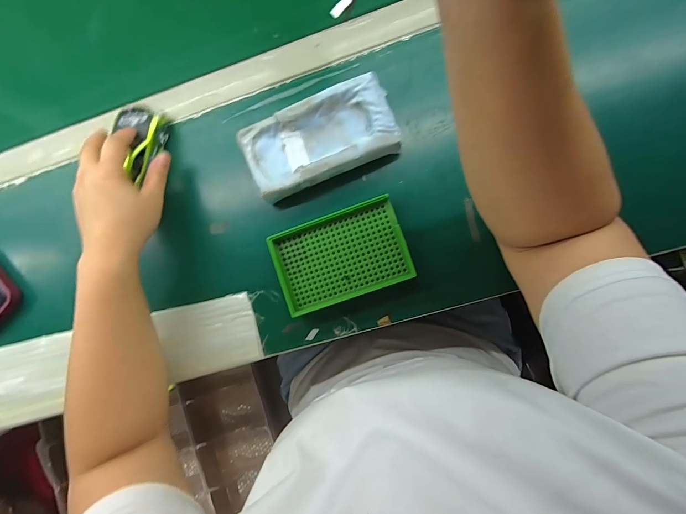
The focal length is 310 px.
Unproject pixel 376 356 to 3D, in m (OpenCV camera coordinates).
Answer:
(0.043, 0.129, 0.406)

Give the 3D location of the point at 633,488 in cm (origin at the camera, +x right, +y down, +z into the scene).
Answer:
(14.0, 11.2, 15.1)

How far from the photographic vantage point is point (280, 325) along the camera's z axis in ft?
1.172

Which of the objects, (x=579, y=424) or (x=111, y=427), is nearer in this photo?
(x=579, y=424)

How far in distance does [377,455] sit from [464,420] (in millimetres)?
75

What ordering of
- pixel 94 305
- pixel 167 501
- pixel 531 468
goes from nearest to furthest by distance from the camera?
pixel 531 468
pixel 167 501
pixel 94 305

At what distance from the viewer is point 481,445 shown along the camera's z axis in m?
0.211

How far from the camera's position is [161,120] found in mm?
367

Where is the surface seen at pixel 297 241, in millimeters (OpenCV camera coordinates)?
(-50, -17, 345)

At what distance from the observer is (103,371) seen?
301 mm

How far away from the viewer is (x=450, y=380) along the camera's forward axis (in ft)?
0.870

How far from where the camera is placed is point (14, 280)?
1.317ft

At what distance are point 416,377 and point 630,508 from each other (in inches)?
6.10

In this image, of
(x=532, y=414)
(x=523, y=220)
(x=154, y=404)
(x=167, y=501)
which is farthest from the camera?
(x=154, y=404)

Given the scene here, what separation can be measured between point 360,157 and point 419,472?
27.8 cm

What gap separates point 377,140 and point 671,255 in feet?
1.657

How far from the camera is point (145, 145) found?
35.3 centimetres

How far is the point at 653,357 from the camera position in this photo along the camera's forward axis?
6.88 inches

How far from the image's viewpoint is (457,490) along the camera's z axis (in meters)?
0.202

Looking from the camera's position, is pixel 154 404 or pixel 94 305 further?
pixel 154 404

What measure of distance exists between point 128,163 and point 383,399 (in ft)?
1.182

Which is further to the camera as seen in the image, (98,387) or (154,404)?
(154,404)

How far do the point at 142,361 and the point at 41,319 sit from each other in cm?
20.9
